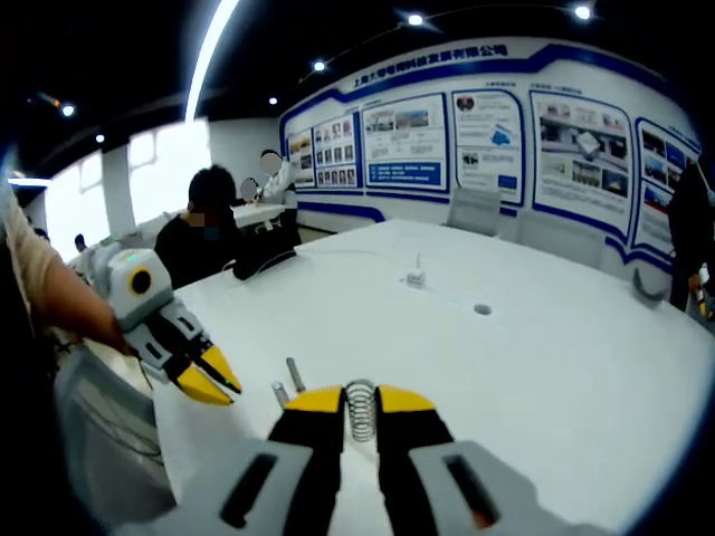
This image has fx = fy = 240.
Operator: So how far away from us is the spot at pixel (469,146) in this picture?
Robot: 175.1 centimeters
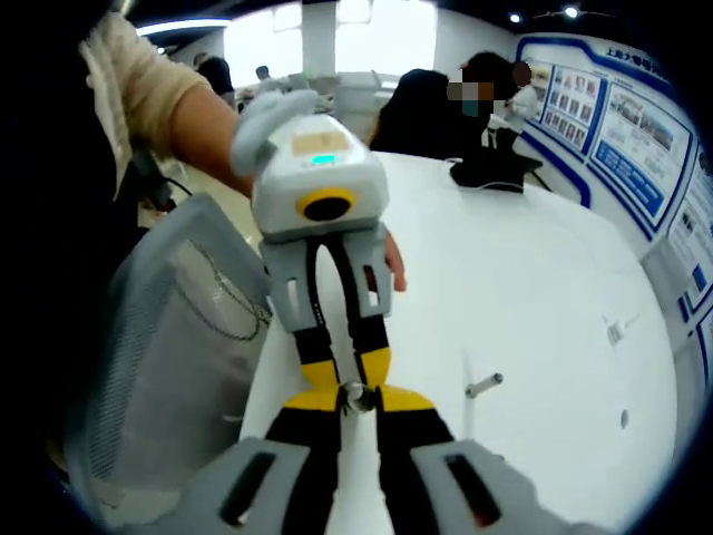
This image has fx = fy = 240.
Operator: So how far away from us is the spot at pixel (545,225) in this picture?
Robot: 42.4 centimeters
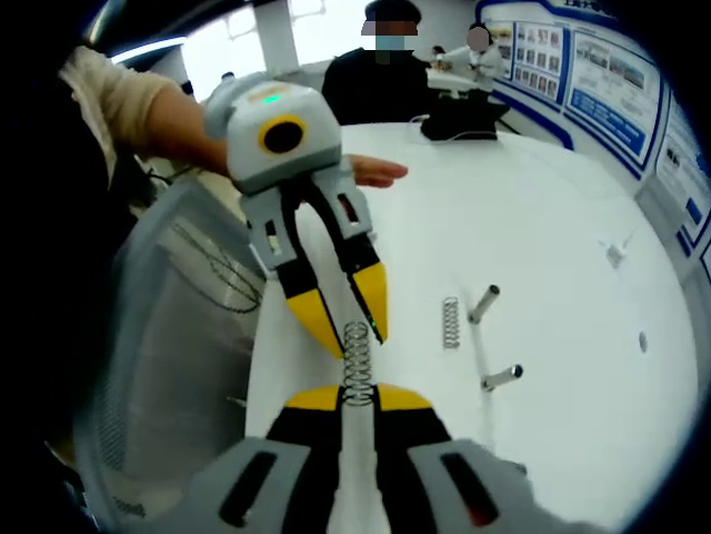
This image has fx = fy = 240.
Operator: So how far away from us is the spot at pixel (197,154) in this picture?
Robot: 19.3 centimeters
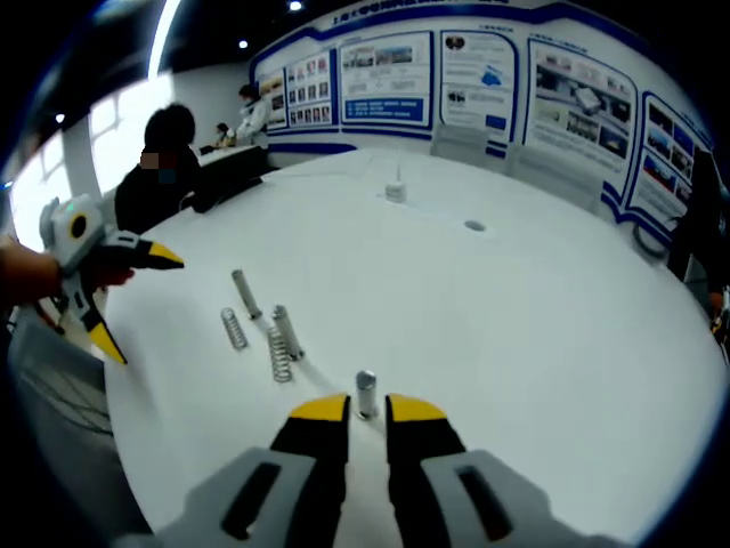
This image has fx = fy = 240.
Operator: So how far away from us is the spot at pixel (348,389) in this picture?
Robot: 17.5 centimeters
